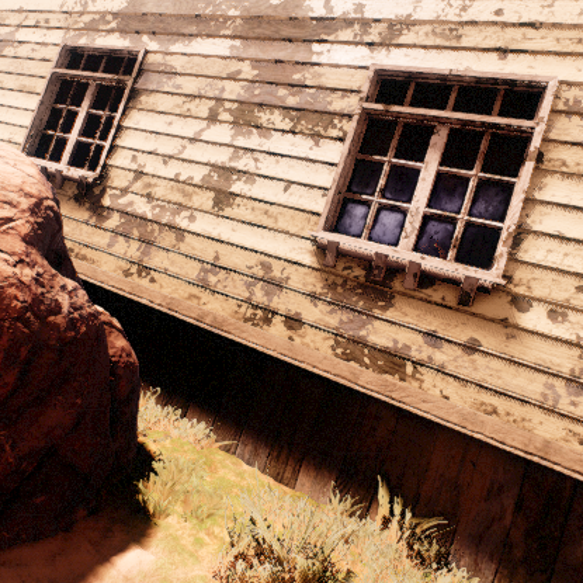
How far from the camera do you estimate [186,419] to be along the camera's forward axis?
3.97 metres

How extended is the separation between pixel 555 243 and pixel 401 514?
6.88 ft

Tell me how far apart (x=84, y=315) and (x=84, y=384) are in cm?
35

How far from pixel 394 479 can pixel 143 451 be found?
5.92 ft

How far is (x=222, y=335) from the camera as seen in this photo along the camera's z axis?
372cm

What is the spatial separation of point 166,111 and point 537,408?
4136 mm

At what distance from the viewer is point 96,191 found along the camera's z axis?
478 cm

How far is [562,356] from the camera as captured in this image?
2.70 metres

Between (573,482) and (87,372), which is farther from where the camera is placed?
(573,482)

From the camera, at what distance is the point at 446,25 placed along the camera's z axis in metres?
3.31

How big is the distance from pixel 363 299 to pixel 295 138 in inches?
60.5

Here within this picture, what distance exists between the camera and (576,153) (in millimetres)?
2789

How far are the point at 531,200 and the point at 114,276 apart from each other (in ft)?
11.8

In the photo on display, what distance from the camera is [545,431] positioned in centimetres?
269

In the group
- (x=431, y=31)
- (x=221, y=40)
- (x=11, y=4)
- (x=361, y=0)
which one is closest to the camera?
(x=431, y=31)

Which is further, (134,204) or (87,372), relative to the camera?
(134,204)

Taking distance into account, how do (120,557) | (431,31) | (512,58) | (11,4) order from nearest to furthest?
(120,557) → (512,58) → (431,31) → (11,4)

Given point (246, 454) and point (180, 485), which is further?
point (246, 454)

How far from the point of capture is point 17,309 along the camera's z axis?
6.83 feet

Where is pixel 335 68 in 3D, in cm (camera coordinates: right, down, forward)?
(38, -192, 371)

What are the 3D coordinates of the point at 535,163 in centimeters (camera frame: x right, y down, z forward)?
(167, -87, 289)

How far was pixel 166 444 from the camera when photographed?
3677 mm

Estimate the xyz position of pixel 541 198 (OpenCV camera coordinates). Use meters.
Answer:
(1.67, -0.62, 2.84)
